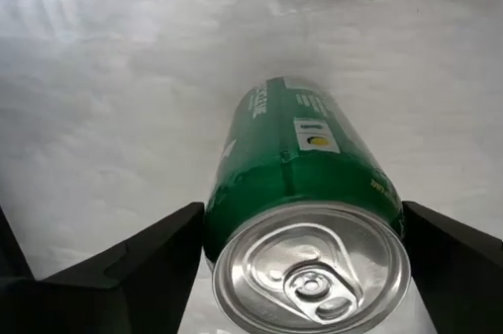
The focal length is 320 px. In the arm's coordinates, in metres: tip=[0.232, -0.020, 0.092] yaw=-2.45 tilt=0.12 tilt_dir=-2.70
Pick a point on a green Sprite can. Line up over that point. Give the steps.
Green Sprite can: at (305, 251)
Where the gripper would land: (296, 215)
Offset right in the image ≈ -0.003 m
Offset up in the image ≈ 0.007 m, ignoring height (the point only appears below the landing spot because of the viewpoint)
Image right, in the arm's axes = (cos(yaw), sin(yaw)) = (cos(-2.45), sin(-2.45)) = (-0.770, -0.638)
Image up, in the arm's axes = (-sin(yaw), cos(yaw)) = (0.638, -0.770)
Move = offset right * image right + offset up * image up = -0.003 * (-0.770, -0.638) + 0.007 * (0.638, -0.770) = (0.007, -0.003) m
New position = tip + move = (0.232, -0.020) + (0.007, -0.003) = (0.239, -0.023) m
Distance to move = sqrt(0.007^2 + (-0.003)^2) = 0.008 m
Lined up to begin with (within 0.02 m)? 0.008 < 0.02, so yes
